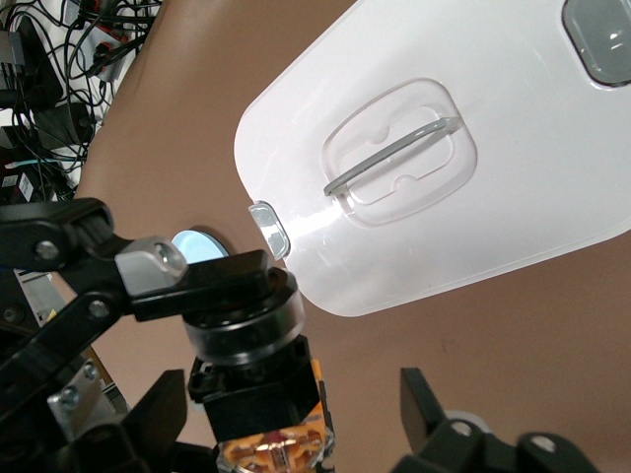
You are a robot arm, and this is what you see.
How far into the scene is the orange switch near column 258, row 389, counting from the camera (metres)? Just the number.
0.193

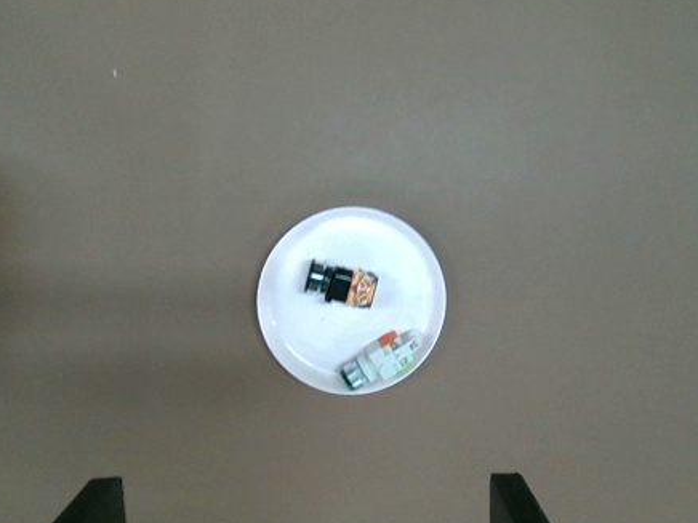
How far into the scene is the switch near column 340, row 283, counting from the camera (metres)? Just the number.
0.603

